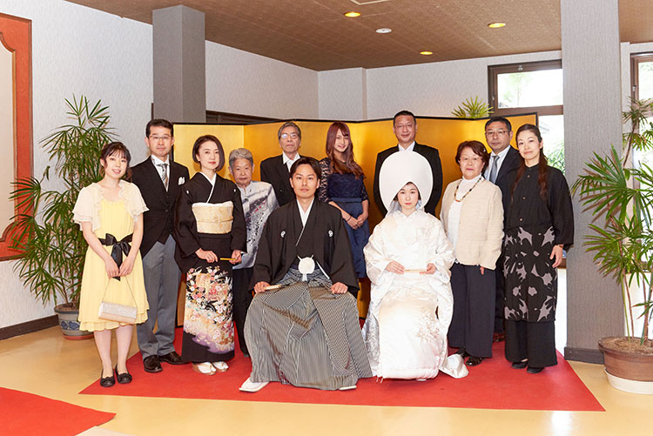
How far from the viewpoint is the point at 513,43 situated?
7.52m

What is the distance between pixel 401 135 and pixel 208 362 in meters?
2.21

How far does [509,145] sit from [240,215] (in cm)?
206

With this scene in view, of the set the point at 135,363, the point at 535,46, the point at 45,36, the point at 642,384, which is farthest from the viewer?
the point at 535,46

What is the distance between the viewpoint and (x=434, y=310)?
3.63 metres

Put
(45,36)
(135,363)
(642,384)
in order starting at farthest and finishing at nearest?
(45,36) > (135,363) > (642,384)

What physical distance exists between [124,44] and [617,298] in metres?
5.03

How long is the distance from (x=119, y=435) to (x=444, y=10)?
4947 mm

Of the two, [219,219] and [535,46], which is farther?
[535,46]

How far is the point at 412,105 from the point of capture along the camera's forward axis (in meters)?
8.87

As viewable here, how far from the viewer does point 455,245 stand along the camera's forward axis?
13.3 ft

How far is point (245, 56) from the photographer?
7.75 m

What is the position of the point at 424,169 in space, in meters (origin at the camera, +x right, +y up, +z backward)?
(0.64, 0.32, -3.93)

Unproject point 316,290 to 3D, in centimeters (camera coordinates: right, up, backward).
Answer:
(-6, -45, -372)

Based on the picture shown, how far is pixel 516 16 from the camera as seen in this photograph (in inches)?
248

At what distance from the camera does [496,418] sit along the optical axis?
3096 millimetres

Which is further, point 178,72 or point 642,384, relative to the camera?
point 178,72

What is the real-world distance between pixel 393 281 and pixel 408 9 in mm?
3288

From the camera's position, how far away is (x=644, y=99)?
24.7 ft

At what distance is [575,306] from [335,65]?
5.72m

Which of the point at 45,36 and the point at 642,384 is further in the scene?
the point at 45,36

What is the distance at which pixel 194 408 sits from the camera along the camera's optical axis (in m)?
3.30

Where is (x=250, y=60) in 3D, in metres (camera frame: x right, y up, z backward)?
(-1.00, 2.06, -7.84)
